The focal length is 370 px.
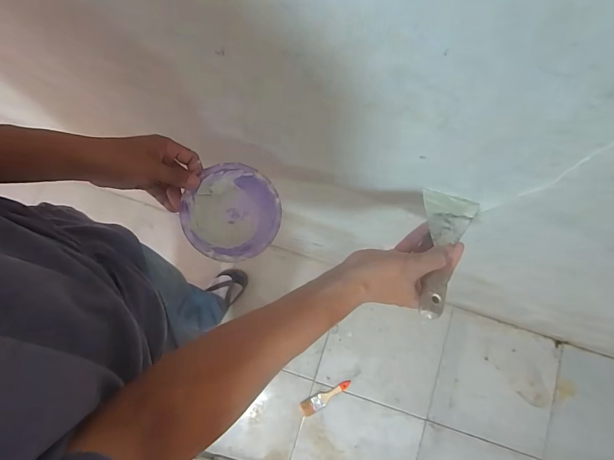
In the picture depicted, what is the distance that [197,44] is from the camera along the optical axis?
0.347 metres

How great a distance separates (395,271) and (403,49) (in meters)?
0.218

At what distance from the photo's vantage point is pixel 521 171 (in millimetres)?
373

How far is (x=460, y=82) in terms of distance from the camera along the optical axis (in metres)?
0.285

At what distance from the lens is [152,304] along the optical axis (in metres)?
0.494

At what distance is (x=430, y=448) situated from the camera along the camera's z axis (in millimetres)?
1215

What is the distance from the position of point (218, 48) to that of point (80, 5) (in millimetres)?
132

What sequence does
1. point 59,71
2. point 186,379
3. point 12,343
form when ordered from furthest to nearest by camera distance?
point 59,71, point 186,379, point 12,343

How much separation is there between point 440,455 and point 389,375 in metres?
0.294

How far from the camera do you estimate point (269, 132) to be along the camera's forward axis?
47.9cm

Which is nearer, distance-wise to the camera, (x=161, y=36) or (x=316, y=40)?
(x=316, y=40)

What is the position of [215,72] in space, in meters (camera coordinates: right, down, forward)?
(-0.095, -0.164, 0.385)

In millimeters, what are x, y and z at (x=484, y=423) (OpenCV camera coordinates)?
(597, 653, 1241)

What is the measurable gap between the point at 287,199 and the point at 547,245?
0.457 metres

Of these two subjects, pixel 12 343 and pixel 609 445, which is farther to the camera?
pixel 609 445

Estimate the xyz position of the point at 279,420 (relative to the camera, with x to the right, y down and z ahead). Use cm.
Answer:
(-9.4, 64.7, 124.6)

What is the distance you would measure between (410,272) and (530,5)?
10.02 inches

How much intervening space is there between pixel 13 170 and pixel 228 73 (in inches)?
10.14

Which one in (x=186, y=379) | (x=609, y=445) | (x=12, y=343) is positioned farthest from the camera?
(x=609, y=445)

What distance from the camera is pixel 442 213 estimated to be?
47.1 centimetres

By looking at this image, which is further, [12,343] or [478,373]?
[478,373]

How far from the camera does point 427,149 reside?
0.394m

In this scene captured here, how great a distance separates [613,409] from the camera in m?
1.230
